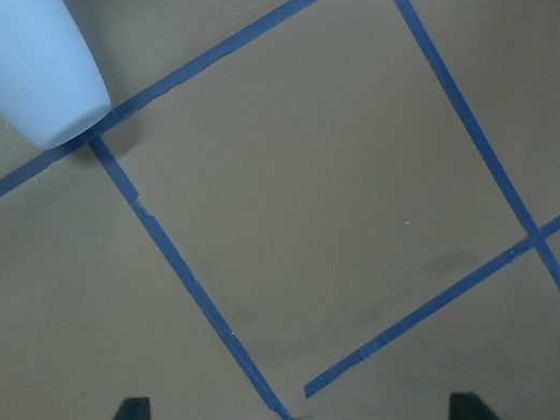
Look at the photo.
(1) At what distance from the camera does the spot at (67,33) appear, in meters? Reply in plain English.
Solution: Maybe 0.29 m.
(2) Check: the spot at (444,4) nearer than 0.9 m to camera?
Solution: yes
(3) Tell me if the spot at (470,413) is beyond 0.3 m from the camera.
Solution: no
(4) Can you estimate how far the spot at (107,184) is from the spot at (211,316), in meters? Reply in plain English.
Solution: It's about 0.12 m.
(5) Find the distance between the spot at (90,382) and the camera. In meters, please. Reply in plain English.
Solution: I'd estimate 0.35 m.
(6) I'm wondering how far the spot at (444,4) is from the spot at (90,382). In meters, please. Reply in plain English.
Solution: It's about 0.37 m.
